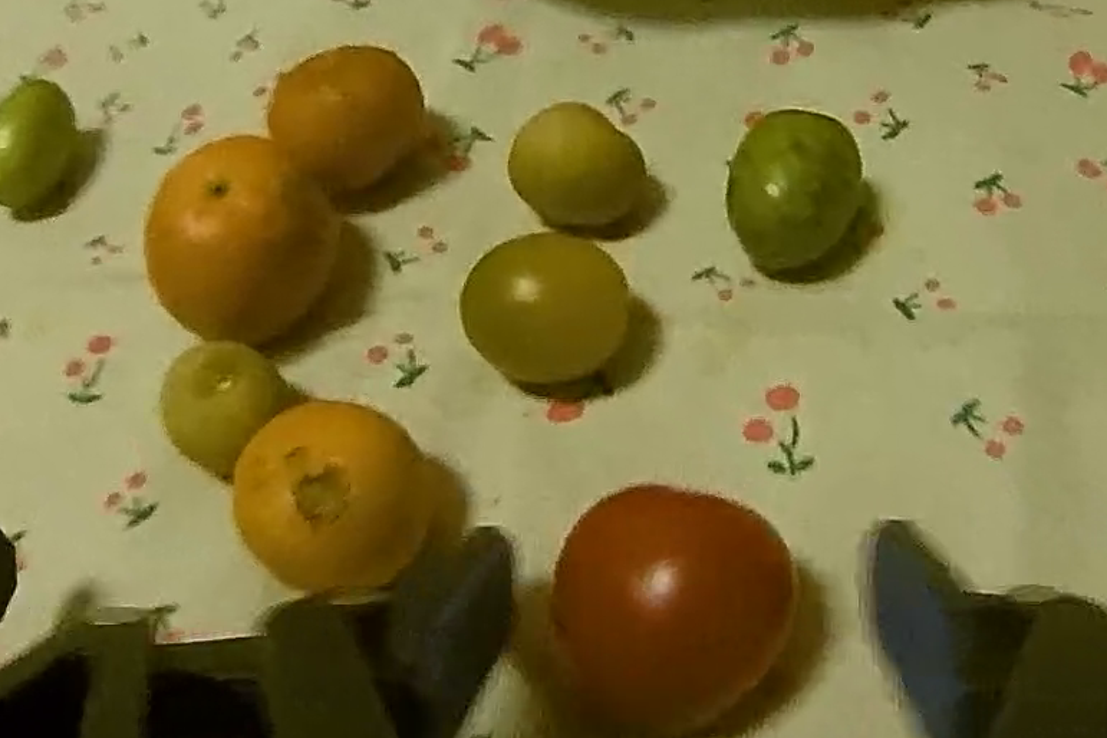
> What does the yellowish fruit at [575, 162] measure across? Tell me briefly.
1.2in or so.
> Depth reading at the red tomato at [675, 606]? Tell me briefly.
Estimated at 5.8in.
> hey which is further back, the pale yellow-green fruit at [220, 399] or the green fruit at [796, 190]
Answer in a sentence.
I'd go with the green fruit.
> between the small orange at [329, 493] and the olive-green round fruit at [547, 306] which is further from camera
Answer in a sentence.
The olive-green round fruit lies farther out.
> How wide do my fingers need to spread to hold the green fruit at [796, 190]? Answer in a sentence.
I'd say 1.2in.
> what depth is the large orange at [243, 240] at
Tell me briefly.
Somewhere near 7.6in.
